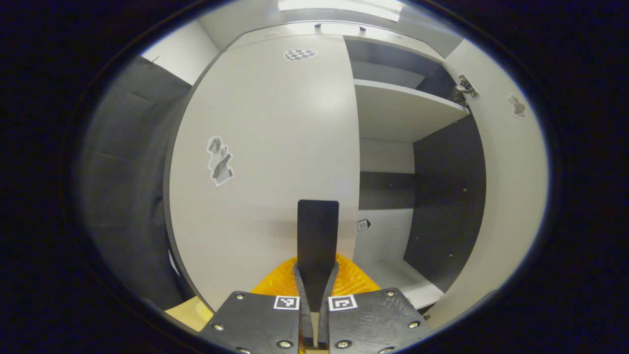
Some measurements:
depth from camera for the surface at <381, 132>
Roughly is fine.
0.39 m
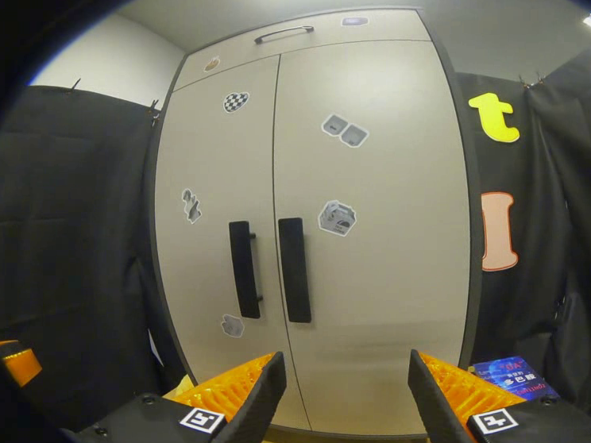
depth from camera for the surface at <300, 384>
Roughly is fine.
0.35 m
